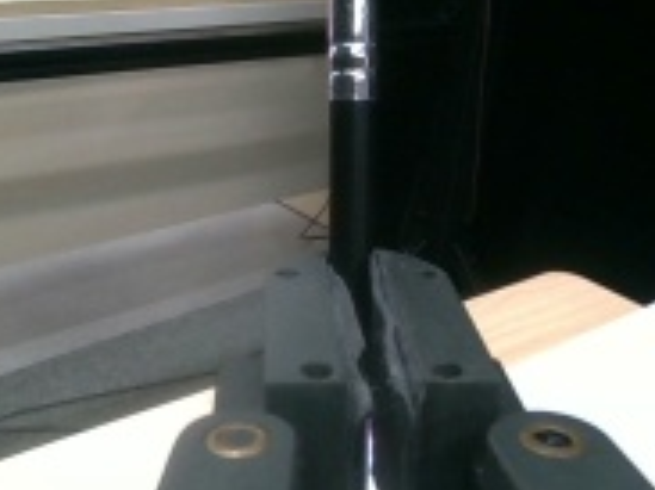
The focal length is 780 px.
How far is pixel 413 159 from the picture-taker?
1.52 meters

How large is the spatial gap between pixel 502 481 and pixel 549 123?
1.41 meters

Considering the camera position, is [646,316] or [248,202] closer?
[646,316]

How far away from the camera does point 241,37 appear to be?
1.15 m

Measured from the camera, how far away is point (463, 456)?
0.08 meters

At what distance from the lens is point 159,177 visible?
1.60m

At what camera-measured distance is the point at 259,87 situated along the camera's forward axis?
1.69 metres

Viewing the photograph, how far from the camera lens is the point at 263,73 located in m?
1.68

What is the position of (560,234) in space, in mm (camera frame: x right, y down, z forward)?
(413, -18, 1424)

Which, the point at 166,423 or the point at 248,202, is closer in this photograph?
the point at 166,423

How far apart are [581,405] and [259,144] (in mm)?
1337

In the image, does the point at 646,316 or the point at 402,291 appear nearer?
the point at 402,291

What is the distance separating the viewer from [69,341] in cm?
166.3

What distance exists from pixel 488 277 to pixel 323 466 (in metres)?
1.56

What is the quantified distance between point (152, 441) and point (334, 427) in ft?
1.30

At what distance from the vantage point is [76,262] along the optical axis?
1.67m

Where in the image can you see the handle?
[352, 180]

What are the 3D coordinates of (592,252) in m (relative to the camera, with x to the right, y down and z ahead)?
(0.452, 0.013, 1.368)
